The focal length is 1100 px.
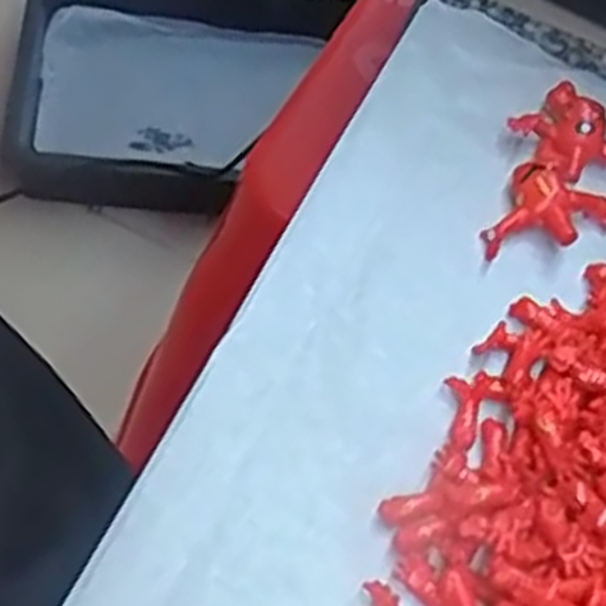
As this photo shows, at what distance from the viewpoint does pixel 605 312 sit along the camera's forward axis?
34.0 centimetres

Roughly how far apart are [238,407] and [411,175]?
108mm

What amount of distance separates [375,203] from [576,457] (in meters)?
0.107

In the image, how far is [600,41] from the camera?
41.2 cm

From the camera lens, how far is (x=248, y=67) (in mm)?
1316

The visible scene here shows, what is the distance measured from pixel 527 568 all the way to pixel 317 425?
6.8 cm

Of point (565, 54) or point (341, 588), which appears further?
point (565, 54)

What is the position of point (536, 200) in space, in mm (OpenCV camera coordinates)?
(76, -34, 359)

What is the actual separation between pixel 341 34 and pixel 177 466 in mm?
516

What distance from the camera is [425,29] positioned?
0.401 metres

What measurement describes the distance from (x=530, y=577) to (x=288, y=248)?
0.394ft

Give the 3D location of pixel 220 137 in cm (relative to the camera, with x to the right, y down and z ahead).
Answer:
(-9.8, -19.7, 128.8)

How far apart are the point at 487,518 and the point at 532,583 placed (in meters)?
0.021

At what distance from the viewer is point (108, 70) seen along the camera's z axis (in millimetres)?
1325

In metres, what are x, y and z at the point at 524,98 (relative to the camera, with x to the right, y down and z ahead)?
(0.080, -0.074, 0.394)

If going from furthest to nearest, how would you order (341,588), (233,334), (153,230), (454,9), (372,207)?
1. (153,230)
2. (454,9)
3. (372,207)
4. (233,334)
5. (341,588)

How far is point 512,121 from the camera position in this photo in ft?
1.233

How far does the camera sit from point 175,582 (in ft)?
0.926

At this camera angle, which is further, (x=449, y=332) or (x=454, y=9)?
(x=454, y=9)

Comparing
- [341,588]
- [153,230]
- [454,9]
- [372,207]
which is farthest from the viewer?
[153,230]

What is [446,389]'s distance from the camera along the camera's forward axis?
1.073 feet

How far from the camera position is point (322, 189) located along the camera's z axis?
35.9cm
